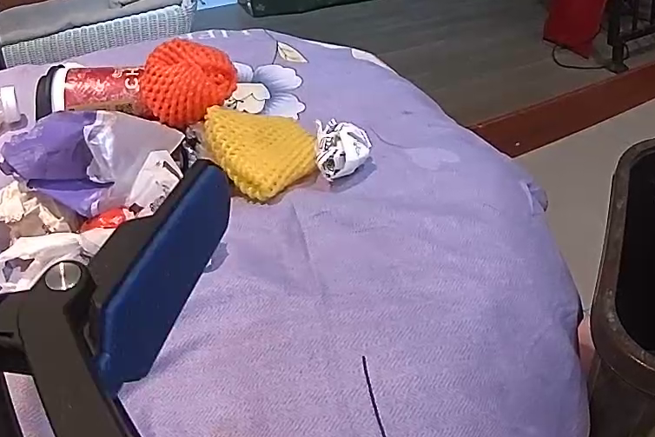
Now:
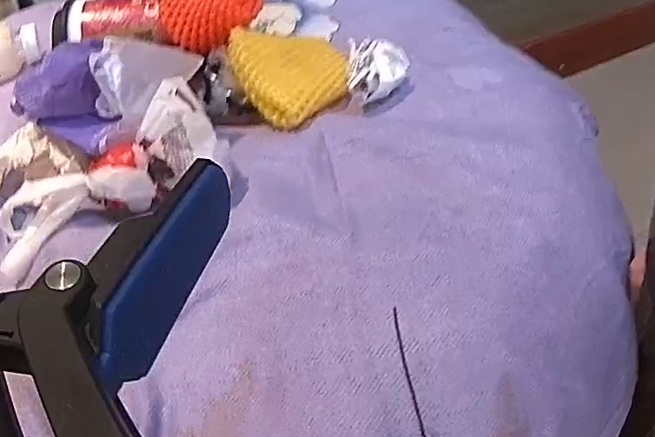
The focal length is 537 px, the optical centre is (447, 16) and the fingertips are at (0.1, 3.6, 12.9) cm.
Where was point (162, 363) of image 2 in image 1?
[152, 403]
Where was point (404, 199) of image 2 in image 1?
[369, 265]
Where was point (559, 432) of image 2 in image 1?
out of view
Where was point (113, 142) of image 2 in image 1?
[104, 207]
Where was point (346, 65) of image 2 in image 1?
[314, 144]
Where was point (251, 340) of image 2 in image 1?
[234, 385]
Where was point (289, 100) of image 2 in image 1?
[263, 175]
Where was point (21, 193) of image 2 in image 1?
[13, 248]
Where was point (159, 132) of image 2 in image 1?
[148, 199]
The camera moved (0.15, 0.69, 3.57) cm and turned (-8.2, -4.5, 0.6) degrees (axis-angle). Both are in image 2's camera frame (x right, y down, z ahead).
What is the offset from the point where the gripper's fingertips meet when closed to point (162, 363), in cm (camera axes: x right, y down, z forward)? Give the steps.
Same point in image 1: (152, 403)
Lens distortion: too large to triangulate
Estimated depth ≈ 16.0 cm
Right of the camera ≈ -11.5 cm
Down from the camera ≈ 14.1 cm
Offset = (right, down, depth) - fingertips = (-11.5, 14.1, 16.0) - (0.1, 3.6, 12.9) = (-11.6, 10.5, 3.1) cm
Between the fingers? no
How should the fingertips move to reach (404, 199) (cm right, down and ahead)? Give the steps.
Same point in image 1: (369, 265)
Lens distortion: too large to triangulate
Estimated depth ≈ 25.8 cm
Right of the camera ≈ -2.2 cm
Down from the camera ≈ 9.2 cm
Offset = (right, down, depth) - fingertips = (-2.2, 9.2, 25.8) - (0.1, 3.6, 12.9) = (-2.3, 5.6, 12.9) cm
Between the fingers? no
